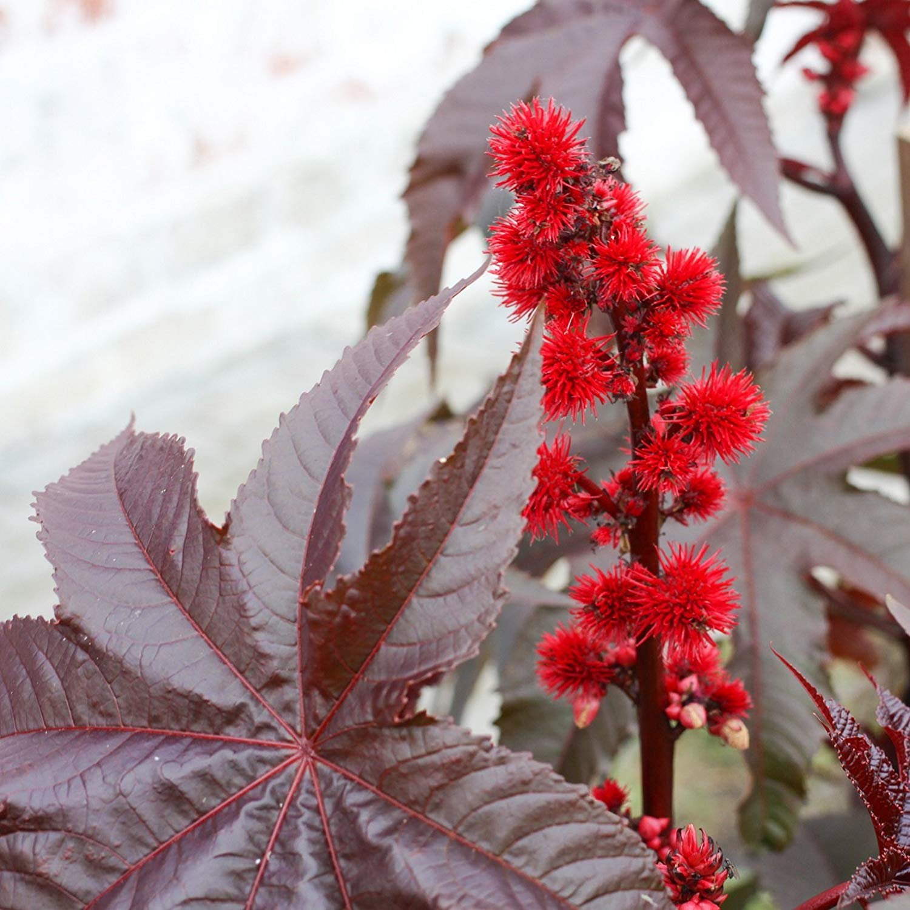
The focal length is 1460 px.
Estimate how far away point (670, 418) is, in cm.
33.9
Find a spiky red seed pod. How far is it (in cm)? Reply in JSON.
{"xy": [684, 599], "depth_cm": 32.8}
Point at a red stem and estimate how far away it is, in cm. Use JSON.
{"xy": [649, 648], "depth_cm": 34.9}
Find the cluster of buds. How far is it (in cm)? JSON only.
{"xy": [617, 363], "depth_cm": 33.2}
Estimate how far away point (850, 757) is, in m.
0.322
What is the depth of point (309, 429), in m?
0.353
